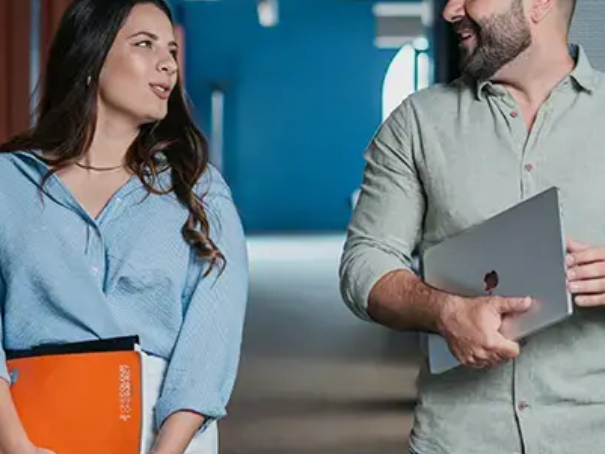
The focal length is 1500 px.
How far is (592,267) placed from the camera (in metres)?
2.03

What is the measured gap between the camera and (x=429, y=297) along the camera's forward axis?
2152mm

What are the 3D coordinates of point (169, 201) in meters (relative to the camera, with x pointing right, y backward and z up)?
(-0.19, -2.21, 0.04)

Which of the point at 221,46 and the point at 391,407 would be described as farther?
the point at 221,46

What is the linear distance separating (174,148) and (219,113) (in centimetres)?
1823

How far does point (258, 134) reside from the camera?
20628 millimetres

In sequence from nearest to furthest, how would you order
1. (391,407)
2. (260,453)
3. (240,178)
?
(260,453)
(391,407)
(240,178)

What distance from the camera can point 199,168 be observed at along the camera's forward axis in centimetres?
227

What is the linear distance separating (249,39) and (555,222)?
19.3 meters

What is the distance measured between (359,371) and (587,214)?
6587 millimetres

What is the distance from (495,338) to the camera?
6.71 feet

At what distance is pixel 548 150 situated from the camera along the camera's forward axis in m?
2.24

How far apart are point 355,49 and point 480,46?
18803mm

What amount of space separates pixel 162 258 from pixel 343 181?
60.6 feet

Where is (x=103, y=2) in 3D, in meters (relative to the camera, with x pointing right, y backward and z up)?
(-0.30, -2.25, 0.34)

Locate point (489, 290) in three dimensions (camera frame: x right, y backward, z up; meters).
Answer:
(0.27, -2.13, -0.09)

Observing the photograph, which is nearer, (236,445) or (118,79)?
(118,79)

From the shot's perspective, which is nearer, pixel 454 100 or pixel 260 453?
pixel 454 100

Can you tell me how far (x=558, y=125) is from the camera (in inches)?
88.6

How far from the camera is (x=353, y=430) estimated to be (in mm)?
6868

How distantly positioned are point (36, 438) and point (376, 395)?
19.5 ft

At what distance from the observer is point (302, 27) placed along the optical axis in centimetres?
2094

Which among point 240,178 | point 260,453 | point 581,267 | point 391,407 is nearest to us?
point 581,267
